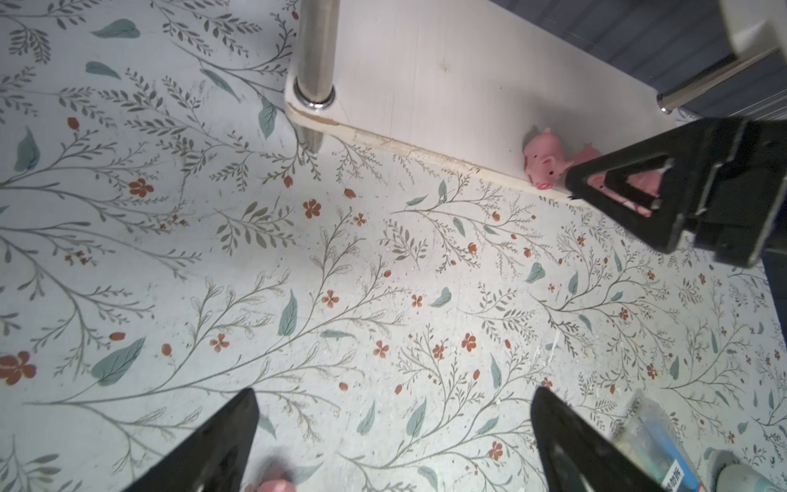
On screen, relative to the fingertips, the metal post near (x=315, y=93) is higher.
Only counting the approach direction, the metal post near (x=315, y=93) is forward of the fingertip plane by 161 mm.
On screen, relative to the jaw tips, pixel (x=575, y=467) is lower.
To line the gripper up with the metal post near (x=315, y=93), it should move 53 mm to the left and 90 mm up.
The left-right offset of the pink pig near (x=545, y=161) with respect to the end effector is 138 mm to the right.
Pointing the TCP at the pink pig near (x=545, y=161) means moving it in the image up.
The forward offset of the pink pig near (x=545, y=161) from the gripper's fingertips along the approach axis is 189 mm.
